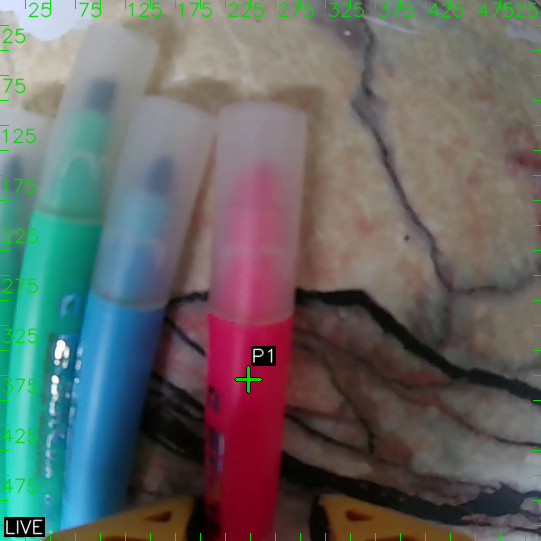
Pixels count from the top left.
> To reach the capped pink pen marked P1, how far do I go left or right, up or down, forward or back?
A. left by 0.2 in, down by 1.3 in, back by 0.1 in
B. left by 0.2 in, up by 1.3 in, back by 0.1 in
B
